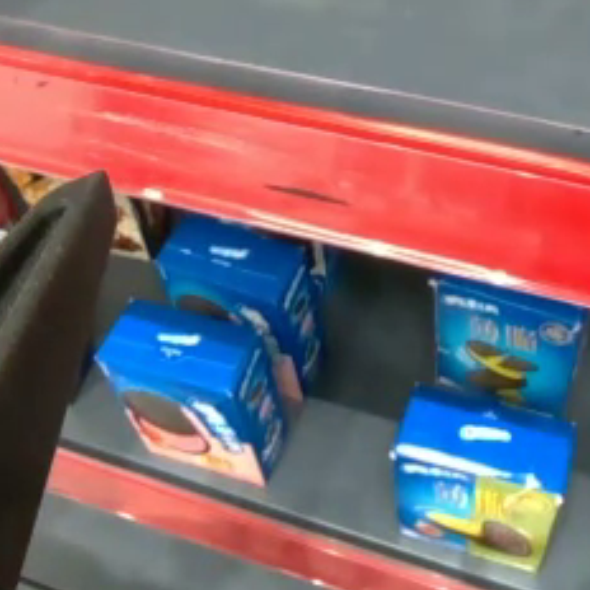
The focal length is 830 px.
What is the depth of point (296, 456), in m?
0.607
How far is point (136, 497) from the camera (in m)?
0.613
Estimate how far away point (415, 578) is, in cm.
55.8
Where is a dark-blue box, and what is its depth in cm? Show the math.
Pixel: (481, 453)
Endpoints: (392, 454), (564, 499)
Size in pixels = √((564 - 392)² + (499 - 454)²) = 178 px
Physical size ≈ 10.4 cm
Depth = focal length · physical size / size in pixels = 830 · 10.4 / 178 = 48.5 cm
